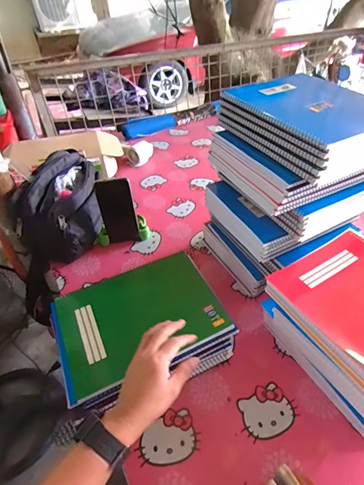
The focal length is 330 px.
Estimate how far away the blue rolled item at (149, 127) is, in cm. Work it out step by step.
Edges: (121, 131), (175, 120)
Physical size across the view ≈ 21.5 cm
Size in the image = √((175 - 121)² + (131 - 120)²) = 55 px
Distance = focal length × physical size / size in the image = 330 × 21.5 / 55 = 129.0 cm
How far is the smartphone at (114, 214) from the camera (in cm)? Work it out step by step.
Edges: (110, 178), (124, 242)
Physical size across the view ≈ 15.0 cm
Size in the image = √((124 - 110)² + (242 - 178)²) = 66 px
Distance = focal length × physical size / size in the image = 330 × 15.0 / 66 = 75.0 cm
